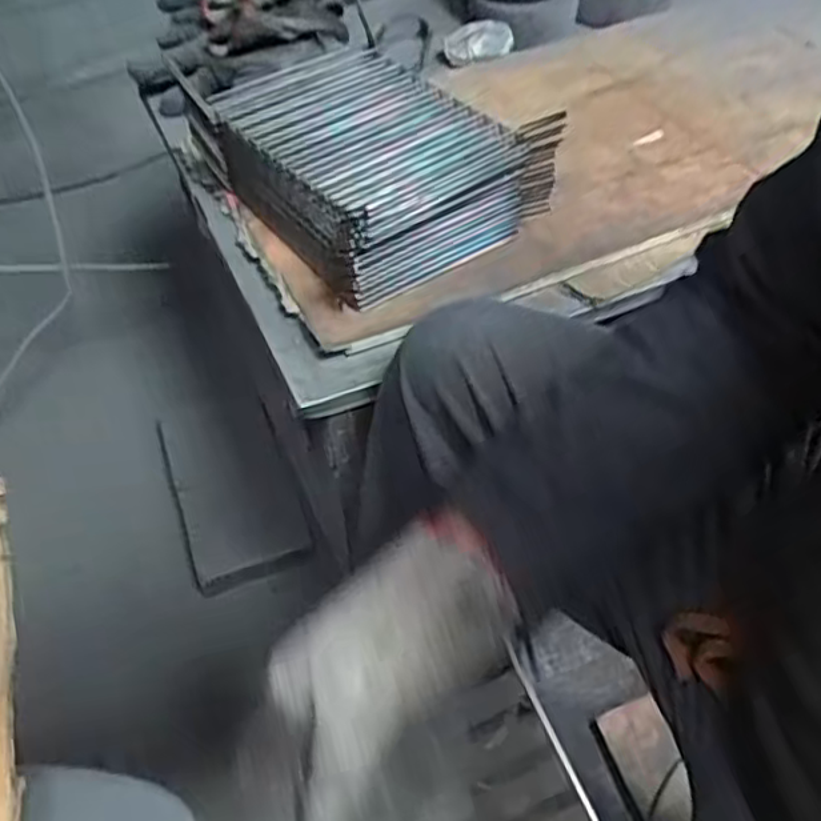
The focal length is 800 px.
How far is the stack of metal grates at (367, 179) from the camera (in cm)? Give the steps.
Opposite edges: (168, 63), (554, 189)
Real span: about 37.7 cm
Span in pixels = sqrt((554 - 168)^2 + (189 - 63)^2) = 406 px
Distance from the camera = focal length * real span / span in pixels = 800 * 37.7 / 406 = 74.3 cm
